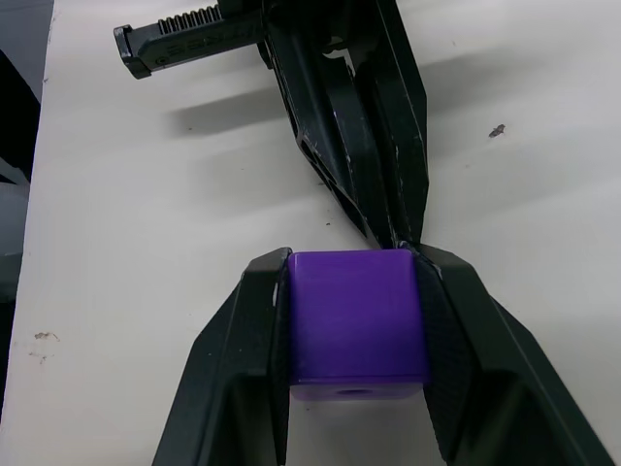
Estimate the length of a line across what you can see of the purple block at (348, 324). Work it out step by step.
Real size ≈ 2.6 cm
Endpoints: (291, 325), (421, 323)
Size in pixels = sqrt((421 - 291)^2 + (325 - 323)^2) = 130 px
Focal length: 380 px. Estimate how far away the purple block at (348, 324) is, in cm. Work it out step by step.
Depth = focal length * real size / size in pixels = 380 * 2.6 / 130 = 7.6 cm
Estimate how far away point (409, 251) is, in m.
0.084
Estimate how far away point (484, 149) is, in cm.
12.5
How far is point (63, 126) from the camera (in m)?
0.143
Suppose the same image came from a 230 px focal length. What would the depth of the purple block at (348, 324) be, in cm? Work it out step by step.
Depth = focal length * real size / size in pixels = 230 * 2.6 / 130 = 4.6 cm
